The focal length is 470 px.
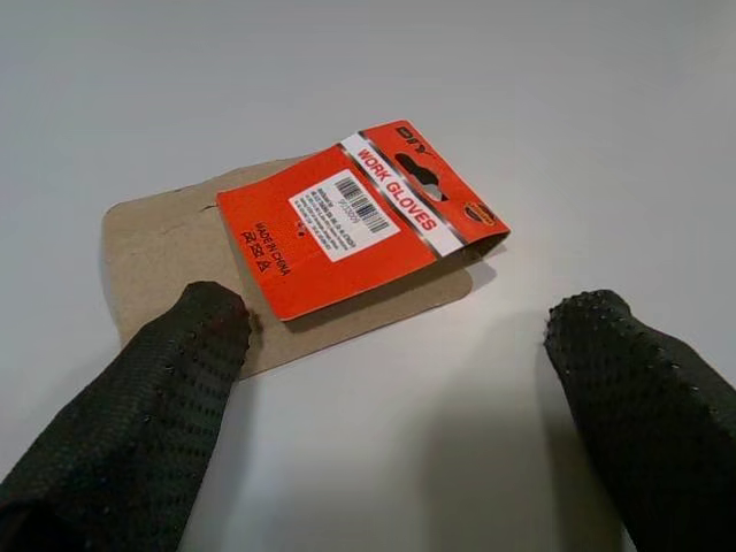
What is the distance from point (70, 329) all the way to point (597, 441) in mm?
111

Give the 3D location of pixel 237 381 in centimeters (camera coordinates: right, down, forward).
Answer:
(-2.6, 2.1, 9.1)

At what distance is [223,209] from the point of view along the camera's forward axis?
0.125 meters

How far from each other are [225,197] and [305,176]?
2.5 centimetres

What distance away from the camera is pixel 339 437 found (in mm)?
96

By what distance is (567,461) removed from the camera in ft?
0.295

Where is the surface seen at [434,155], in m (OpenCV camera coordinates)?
(0.017, -0.031, 0.121)

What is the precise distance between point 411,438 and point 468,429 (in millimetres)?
12

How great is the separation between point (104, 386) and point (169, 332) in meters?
0.013

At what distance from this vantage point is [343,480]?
9.0cm

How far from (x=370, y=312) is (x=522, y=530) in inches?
2.03

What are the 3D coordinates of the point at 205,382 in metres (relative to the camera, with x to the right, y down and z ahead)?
(-0.026, 0.017, 0.073)

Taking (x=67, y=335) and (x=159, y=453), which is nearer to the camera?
(x=159, y=453)

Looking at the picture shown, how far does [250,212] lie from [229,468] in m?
0.062

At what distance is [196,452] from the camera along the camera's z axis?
0.241ft

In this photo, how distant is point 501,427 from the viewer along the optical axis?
0.314ft

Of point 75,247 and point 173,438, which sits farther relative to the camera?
point 75,247

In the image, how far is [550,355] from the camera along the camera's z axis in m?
0.103

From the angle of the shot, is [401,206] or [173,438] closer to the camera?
[173,438]

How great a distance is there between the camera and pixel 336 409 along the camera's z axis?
0.326ft

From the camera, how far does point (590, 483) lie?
0.087 m
